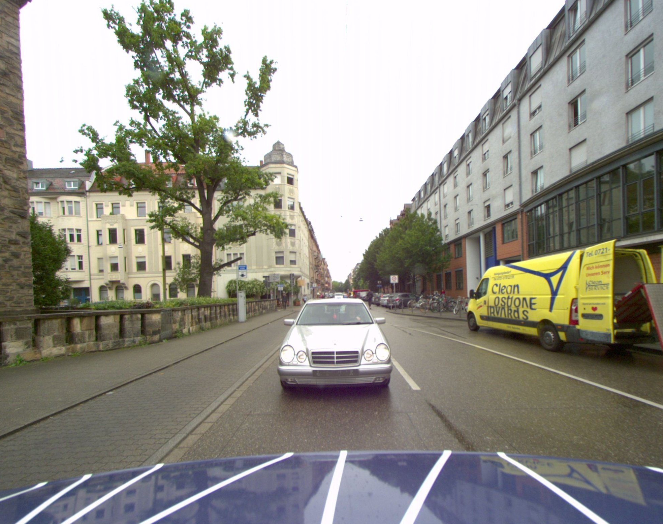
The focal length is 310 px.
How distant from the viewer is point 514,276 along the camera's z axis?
9.02 metres

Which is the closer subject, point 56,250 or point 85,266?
point 56,250

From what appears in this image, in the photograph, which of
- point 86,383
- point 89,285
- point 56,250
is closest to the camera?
point 86,383

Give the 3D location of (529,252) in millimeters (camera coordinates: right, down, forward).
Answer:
(14362, -618, 21769)

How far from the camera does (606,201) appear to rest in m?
17.9

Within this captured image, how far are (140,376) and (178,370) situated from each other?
83 centimetres

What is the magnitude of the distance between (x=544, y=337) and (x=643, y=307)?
82.1 inches

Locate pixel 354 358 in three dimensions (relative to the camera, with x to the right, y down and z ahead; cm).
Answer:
(35, 138, 424)

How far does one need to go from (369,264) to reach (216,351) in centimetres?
5180

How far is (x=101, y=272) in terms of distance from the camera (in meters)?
42.1

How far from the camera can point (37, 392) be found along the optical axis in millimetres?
5271

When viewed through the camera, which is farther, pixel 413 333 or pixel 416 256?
pixel 416 256

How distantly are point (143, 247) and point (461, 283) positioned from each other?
134 ft

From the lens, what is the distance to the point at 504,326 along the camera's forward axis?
9.13 meters

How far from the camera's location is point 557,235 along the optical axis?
60.5 feet

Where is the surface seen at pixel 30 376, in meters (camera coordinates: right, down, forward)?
(-6.19, 2.38, 6.39)

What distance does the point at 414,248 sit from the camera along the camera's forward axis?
34437 millimetres

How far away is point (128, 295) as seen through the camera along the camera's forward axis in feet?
136

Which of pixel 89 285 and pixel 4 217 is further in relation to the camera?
pixel 89 285

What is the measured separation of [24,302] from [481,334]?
1514 centimetres

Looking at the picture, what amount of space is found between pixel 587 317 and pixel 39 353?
40.1ft

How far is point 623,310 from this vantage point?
5.72 meters

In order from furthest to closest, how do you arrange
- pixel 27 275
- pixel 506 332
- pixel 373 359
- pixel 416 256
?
pixel 416 256, pixel 27 275, pixel 506 332, pixel 373 359
